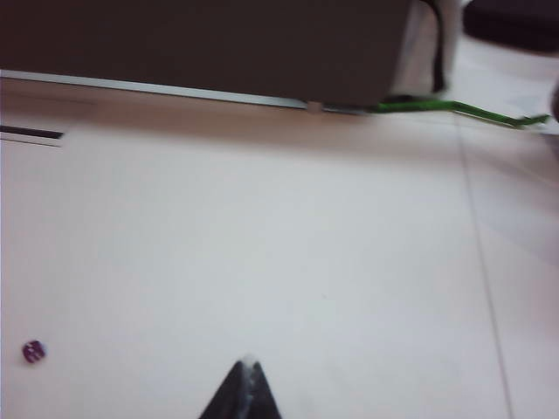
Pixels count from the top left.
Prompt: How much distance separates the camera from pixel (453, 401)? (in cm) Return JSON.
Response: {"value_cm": 29}

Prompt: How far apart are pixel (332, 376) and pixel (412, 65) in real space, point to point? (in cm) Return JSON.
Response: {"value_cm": 44}

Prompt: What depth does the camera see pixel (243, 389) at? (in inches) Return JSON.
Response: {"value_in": 3}

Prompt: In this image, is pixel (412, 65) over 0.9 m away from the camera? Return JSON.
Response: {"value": false}

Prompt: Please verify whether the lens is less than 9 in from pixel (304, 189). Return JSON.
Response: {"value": false}

